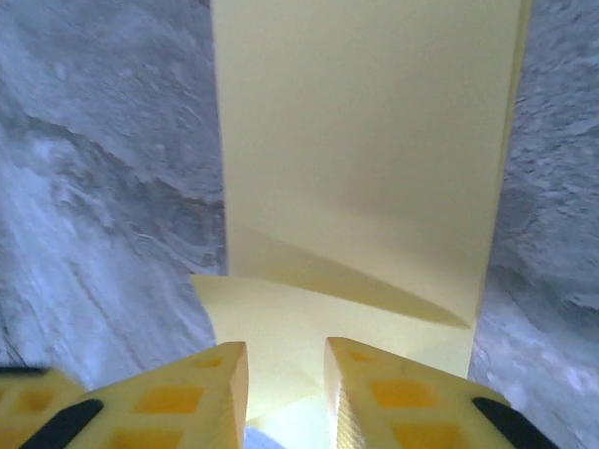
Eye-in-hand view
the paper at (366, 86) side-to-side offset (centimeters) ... right by 2
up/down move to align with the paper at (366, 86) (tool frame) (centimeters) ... up by 6
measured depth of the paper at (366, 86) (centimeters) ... 11
